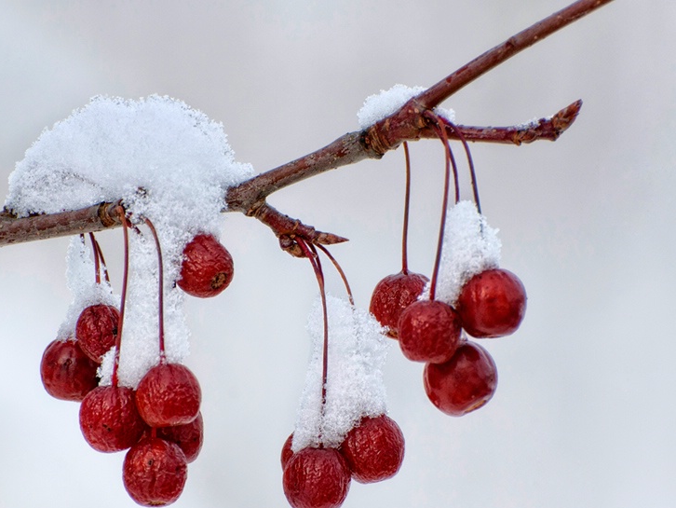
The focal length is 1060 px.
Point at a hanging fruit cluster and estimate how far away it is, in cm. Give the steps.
Position in the image: (460, 302)
Edge pixels: (452, 123), (452, 414)
Size in pixels = 414 - 123 = 291 px
Physical size: about 4.9 cm
Distance from the camera = focal length * physical size / size in pixels = 1060 * 4.9 / 291 = 17.8 cm
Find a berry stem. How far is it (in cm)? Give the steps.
Position in the image: (324, 312)
Edge pixels: (313, 245), (320, 437)
Size in pixels = sqrt((320 - 313)^2 + (437 - 245)^2) = 192 px
Physical size: about 3.6 cm
Distance from the camera = focal length * physical size / size in pixels = 1060 * 3.6 / 192 = 19.9 cm
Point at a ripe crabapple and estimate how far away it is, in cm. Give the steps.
Position in the image: (461, 380)
Edge pixels: (431, 401), (492, 359)
Size in pixels = sqrt((492 - 431)^2 + (401 - 359)^2) = 74 px
Physical size: about 1.2 cm
Distance from the camera = focal length * physical size / size in pixels = 1060 * 1.2 / 74 = 17.2 cm
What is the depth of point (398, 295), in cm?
20.2
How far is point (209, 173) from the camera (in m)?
0.20
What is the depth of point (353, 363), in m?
0.20
